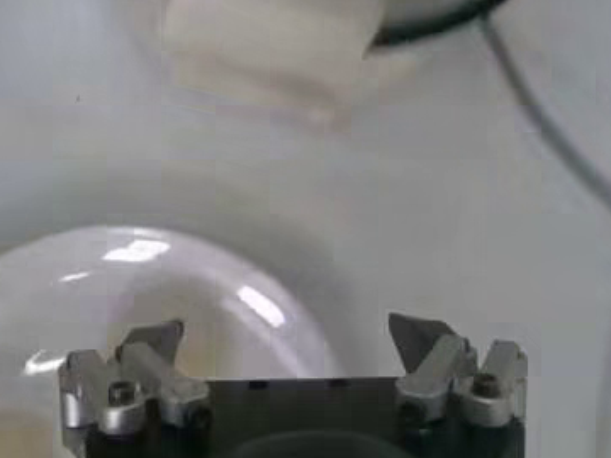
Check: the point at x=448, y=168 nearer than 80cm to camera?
Yes.
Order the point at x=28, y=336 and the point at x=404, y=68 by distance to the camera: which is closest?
The point at x=28, y=336.
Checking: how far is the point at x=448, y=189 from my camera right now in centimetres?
43.7cm.
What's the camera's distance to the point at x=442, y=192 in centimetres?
43.6cm.
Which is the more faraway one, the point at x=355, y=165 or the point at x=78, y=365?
The point at x=355, y=165.
